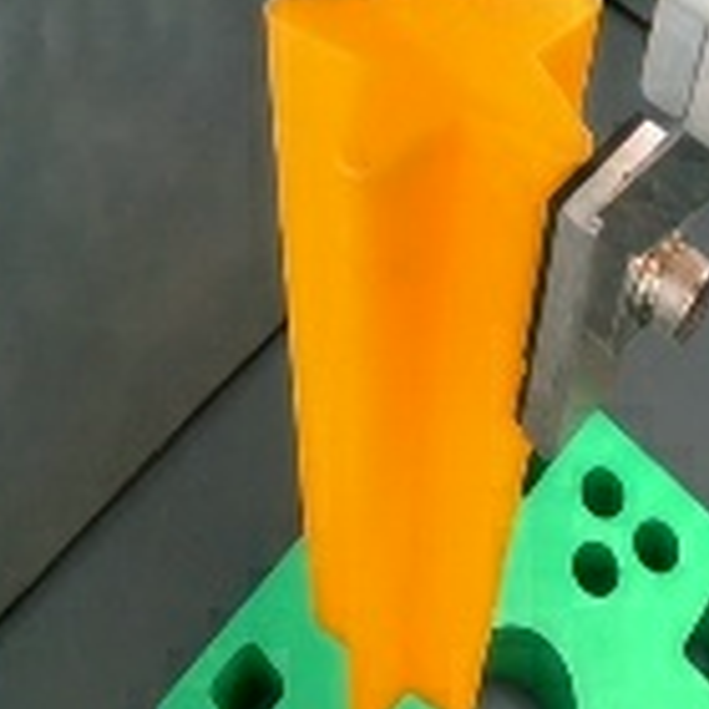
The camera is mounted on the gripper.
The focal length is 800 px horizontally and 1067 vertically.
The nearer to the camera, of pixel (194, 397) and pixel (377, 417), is pixel (377, 417).
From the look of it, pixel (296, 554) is 36.3 cm from the camera.
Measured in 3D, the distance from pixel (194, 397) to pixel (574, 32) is 35.6 cm.
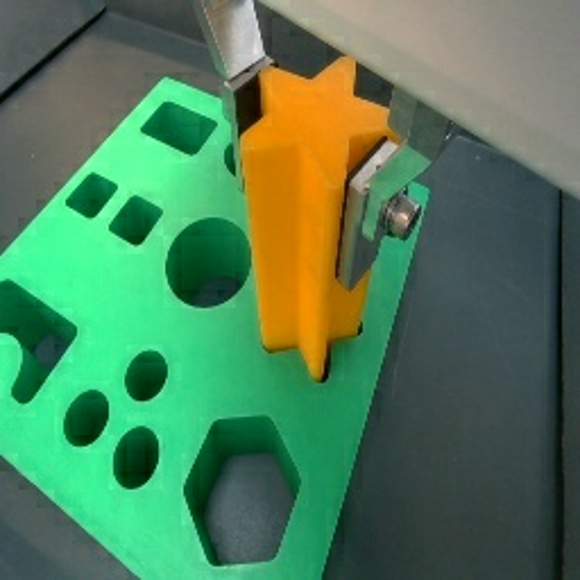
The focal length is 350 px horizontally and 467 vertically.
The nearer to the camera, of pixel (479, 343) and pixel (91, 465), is pixel (91, 465).
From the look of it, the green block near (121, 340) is 18.9 cm from the camera.
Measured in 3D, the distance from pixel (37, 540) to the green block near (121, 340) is 9.5 cm.
